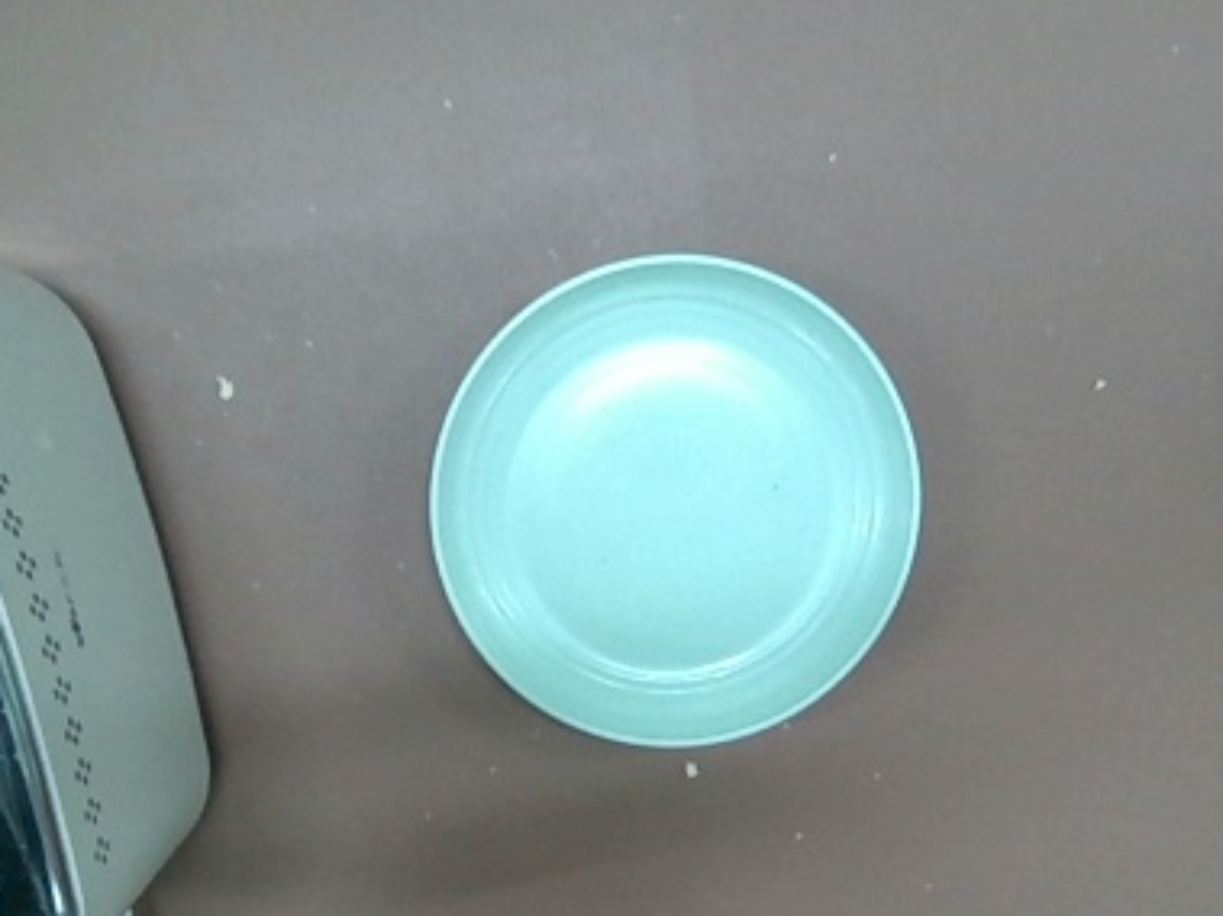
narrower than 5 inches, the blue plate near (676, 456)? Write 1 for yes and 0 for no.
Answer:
0
